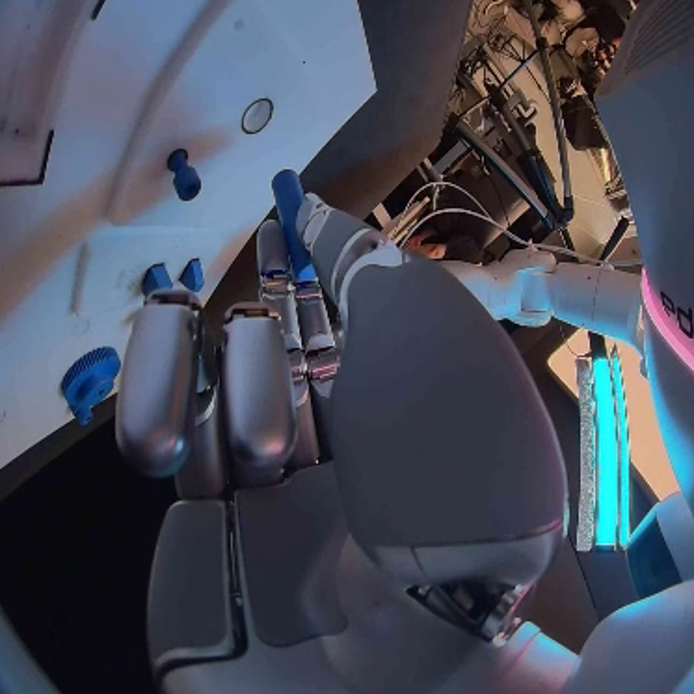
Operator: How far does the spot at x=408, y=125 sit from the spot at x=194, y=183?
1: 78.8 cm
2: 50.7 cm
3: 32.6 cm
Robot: 3
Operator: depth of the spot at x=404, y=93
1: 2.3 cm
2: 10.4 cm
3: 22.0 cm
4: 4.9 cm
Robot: 3
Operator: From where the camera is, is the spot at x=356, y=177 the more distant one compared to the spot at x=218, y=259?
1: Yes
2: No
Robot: 1
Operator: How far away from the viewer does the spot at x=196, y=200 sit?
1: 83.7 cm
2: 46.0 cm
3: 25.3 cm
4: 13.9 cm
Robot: 4
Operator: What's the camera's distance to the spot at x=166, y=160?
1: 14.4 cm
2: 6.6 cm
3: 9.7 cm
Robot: 3
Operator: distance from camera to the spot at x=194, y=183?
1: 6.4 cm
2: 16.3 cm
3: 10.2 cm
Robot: 3
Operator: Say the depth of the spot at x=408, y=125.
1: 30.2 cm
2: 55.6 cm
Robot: 1
